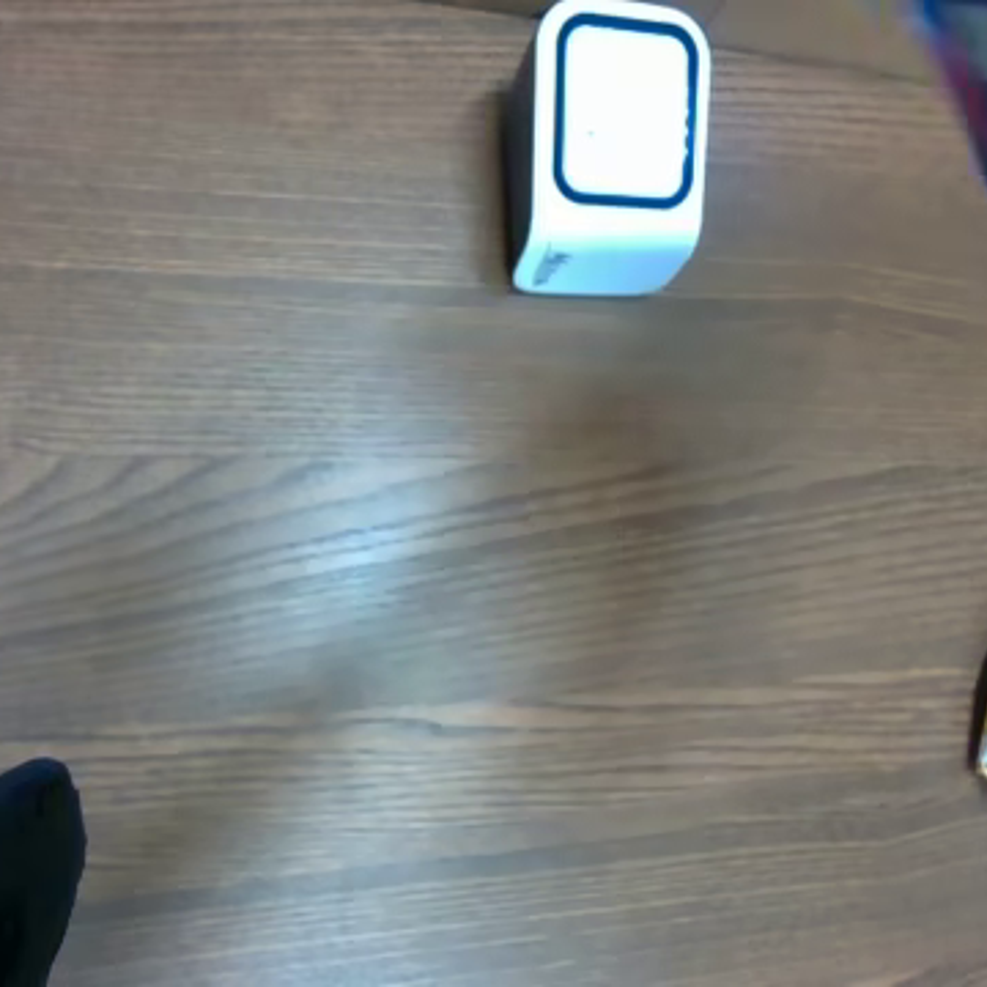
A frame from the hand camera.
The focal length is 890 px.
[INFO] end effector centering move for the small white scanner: right 3.6 centimetres / up 5.8 centimetres
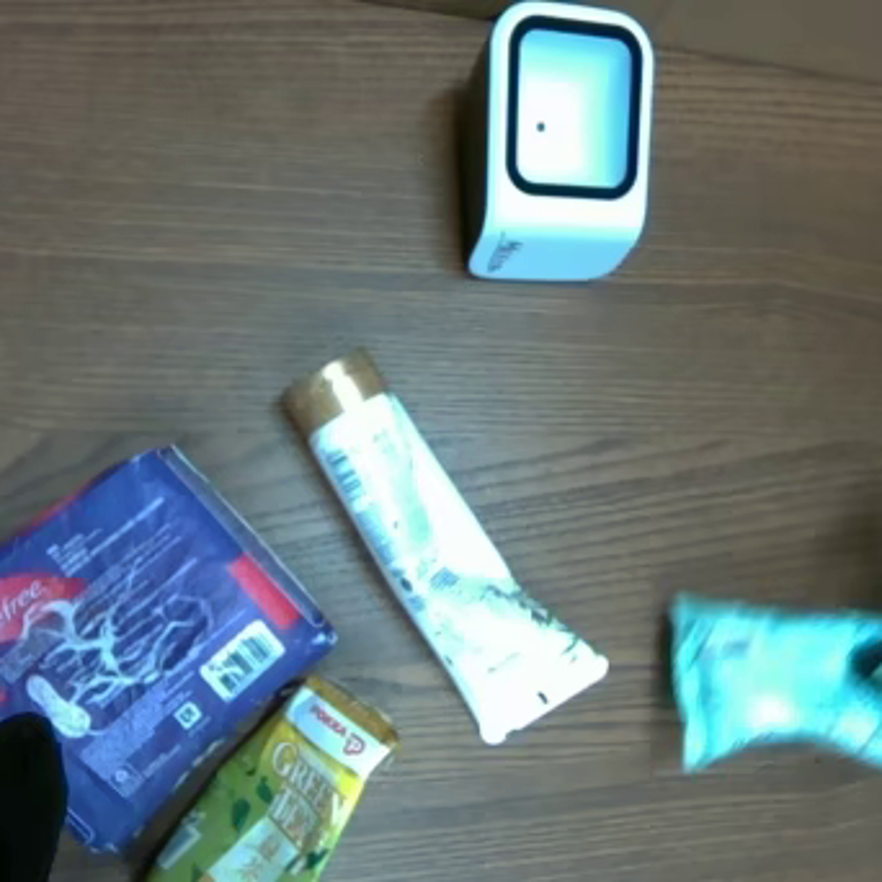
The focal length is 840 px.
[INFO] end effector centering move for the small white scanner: right 3.3 centimetres / up 4.4 centimetres
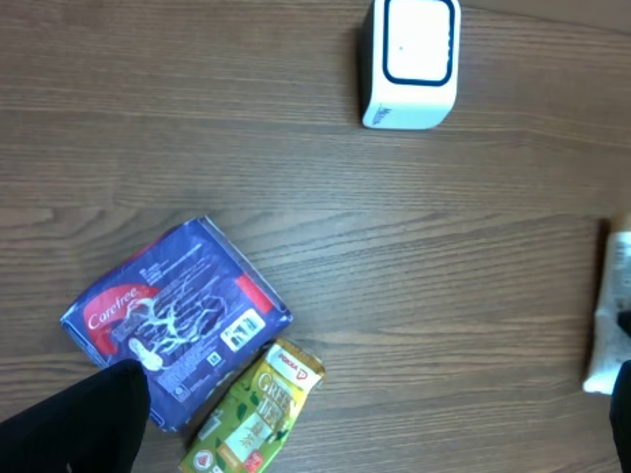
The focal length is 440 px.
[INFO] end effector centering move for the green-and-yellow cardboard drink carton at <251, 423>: left 10.0 centimetres / down 23.3 centimetres
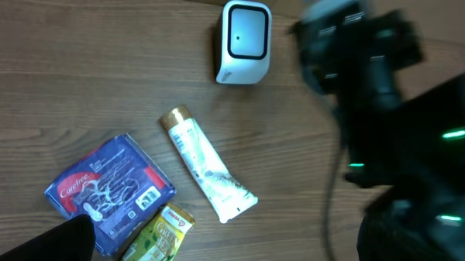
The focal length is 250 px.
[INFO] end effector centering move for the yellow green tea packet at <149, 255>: left 10.5 centimetres / down 23.7 centimetres
